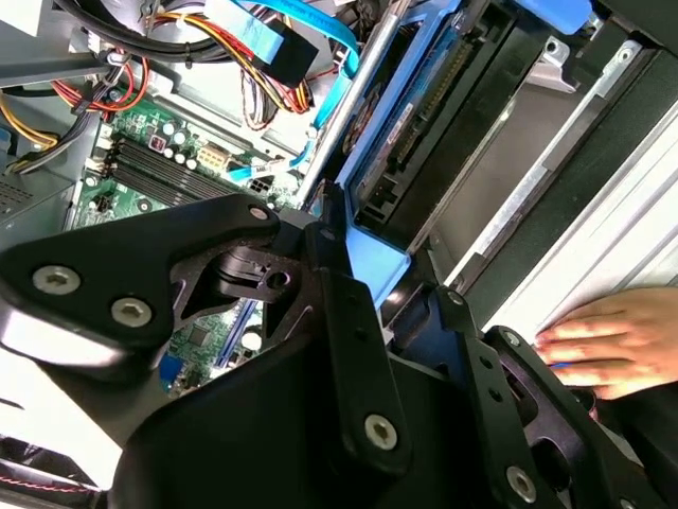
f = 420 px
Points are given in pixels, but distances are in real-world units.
Give me the direct distance from the spot at [549, 168] to the spot at [561, 484]. Answer: roughly 123 mm
How much distance separates the camera from the spot at [250, 217]? Answer: roughly 105 mm
Using depth, how far is the spot at [333, 311] from the spot at [543, 70]? Answer: roughly 156 mm
Quick one: the spot at [333, 311] or the spot at [549, 168], which is farther out from the camera? Answer: the spot at [549, 168]
Can you estimate how far the spot at [34, 281] is from the spot at [250, 217]? Answer: roughly 51 mm
Need depth of the spot at [360, 387] from the camera. Answer: roughly 69 mm
